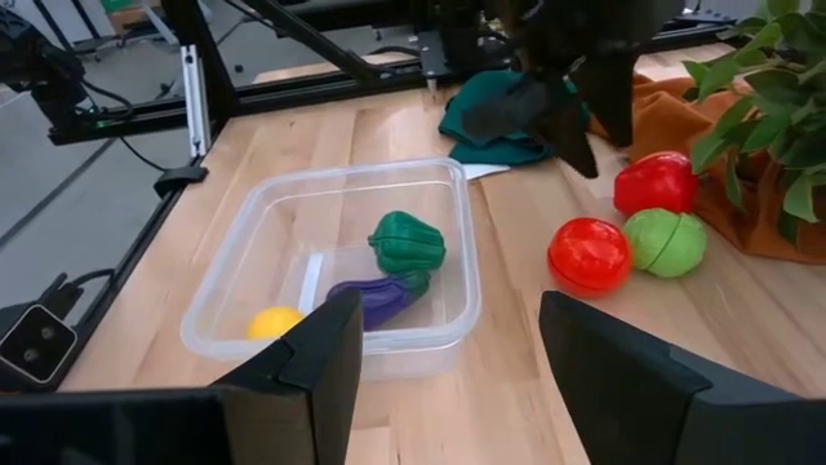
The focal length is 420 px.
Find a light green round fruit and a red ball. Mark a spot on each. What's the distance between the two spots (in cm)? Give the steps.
Light green round fruit: pixel (666, 234), depth ≈ 27.7 cm
Red ball: pixel (589, 249), depth ≈ 27.3 cm
Offset in the image plane ≈ 5.5 cm
Depth offset = 27.7 − 27.3 = 0.4 cm
Straight-line distance = √(offset in the image plane² + depth offset²) = √(5.5² + 0.4²) = 5.5 cm
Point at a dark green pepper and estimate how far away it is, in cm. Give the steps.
Pixel: (405, 240)
Edges: (370, 244), (443, 237)
Size in pixels = √((443 − 370)² + (244 − 237)²) = 73 px
Real size ≈ 5.5 cm
Distance from the camera = focal length × real size ÷ size in pixels = 420 × 5.5 ÷ 73 = 31.6 cm
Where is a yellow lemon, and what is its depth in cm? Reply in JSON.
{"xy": [274, 322], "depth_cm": 26.0}
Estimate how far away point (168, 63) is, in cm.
327.2
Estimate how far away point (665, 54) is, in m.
0.572
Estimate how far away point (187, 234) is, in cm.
41.6
